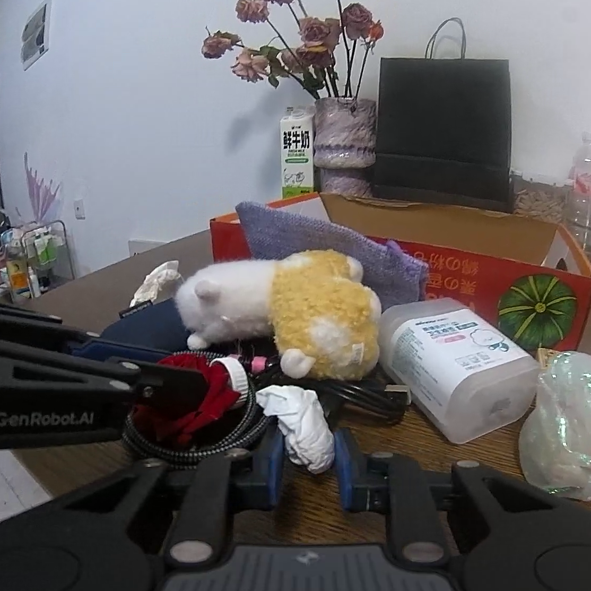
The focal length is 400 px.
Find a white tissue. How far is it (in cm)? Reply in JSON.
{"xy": [309, 442], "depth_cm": 13.3}
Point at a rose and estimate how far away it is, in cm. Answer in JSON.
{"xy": [250, 8], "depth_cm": 56.0}
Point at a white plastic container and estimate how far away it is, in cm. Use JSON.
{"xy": [466, 375], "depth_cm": 17.6}
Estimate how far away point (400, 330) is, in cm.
21.8
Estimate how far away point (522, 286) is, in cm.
23.8
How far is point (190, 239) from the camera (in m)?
0.603
